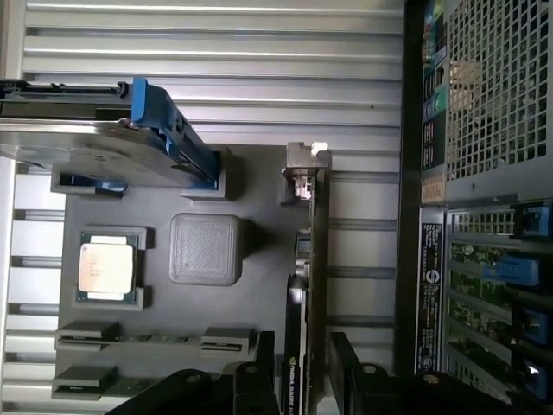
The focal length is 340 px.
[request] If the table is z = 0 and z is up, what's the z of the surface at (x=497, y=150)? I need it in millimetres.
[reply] 115 millimetres.
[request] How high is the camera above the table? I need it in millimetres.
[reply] 284 millimetres.
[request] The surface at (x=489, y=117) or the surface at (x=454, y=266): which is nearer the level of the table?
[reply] The surface at (x=454, y=266).
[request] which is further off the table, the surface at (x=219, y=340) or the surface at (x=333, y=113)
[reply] The surface at (x=219, y=340).
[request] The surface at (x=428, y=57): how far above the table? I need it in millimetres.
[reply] 35 millimetres.
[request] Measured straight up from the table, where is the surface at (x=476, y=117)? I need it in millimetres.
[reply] 94 millimetres.
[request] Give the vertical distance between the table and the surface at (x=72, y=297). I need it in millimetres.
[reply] 18 millimetres.
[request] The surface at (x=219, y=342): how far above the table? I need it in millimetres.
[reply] 28 millimetres.
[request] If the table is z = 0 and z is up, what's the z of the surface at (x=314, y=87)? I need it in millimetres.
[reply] 0 millimetres.
